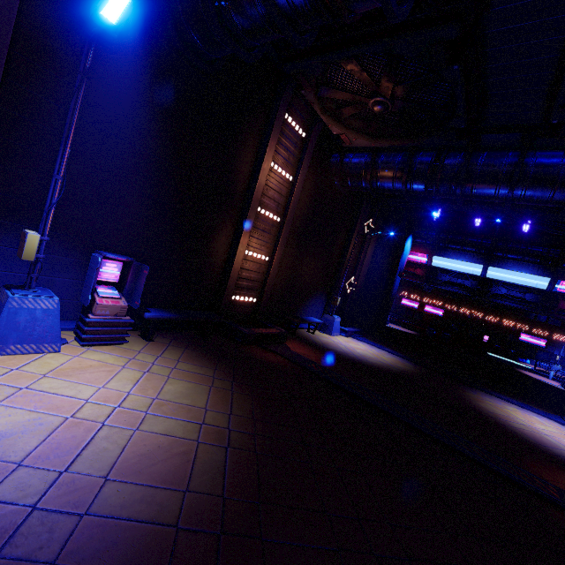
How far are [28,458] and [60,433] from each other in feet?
1.49

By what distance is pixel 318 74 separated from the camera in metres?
7.92

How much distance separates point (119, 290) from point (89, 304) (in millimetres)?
779

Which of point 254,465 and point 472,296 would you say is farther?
point 472,296

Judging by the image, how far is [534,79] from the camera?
7.30 m

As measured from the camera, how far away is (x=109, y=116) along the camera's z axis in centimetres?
634

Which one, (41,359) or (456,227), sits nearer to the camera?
(41,359)

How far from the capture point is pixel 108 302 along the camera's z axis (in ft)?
20.3

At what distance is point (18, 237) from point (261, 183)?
673 cm

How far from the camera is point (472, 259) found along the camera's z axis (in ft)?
92.1

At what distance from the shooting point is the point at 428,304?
43594mm

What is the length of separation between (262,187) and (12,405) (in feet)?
27.8

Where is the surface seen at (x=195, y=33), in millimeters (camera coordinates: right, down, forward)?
(-2007, -5735, 6520)

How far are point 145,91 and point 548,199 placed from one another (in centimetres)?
1229

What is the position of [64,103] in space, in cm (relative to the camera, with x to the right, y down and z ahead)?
(-440, -361, 571)

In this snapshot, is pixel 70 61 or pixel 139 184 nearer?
pixel 70 61

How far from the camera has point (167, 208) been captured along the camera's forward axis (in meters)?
7.93

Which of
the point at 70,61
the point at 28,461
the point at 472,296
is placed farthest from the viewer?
the point at 472,296

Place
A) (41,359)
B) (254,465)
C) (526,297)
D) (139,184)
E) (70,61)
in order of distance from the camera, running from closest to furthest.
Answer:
1. (254,465)
2. (41,359)
3. (70,61)
4. (139,184)
5. (526,297)

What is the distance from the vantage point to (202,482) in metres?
3.47

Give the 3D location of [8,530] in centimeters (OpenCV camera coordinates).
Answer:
(-233, 211, 240)

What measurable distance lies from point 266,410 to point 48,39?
26.9 feet

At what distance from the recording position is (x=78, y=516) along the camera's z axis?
8.75 ft
